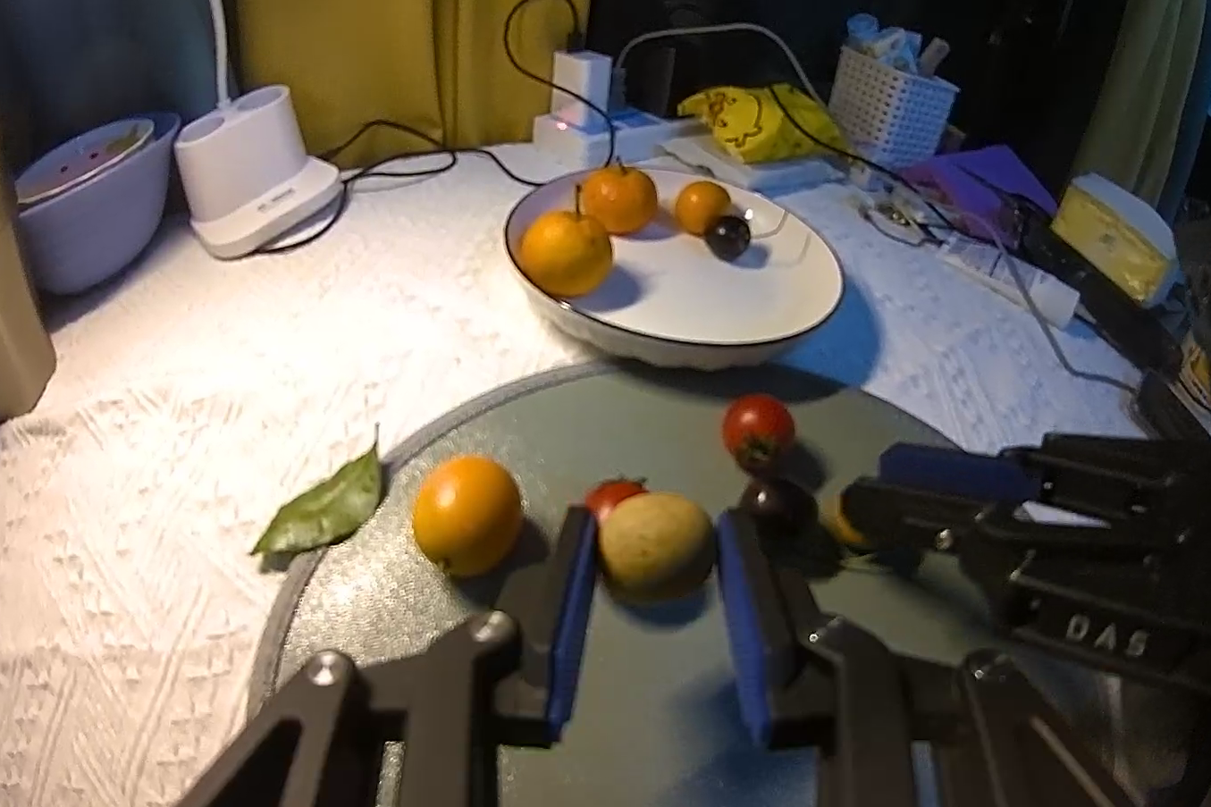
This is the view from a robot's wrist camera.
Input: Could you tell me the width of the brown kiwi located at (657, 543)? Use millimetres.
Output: 24mm
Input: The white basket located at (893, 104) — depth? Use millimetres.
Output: 426mm
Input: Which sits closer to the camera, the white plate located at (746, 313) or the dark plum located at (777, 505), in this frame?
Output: The dark plum
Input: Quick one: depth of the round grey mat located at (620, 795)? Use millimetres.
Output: 119mm
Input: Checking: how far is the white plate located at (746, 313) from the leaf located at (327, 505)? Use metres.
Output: 0.214m
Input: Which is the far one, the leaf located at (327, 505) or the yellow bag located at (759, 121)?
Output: The yellow bag
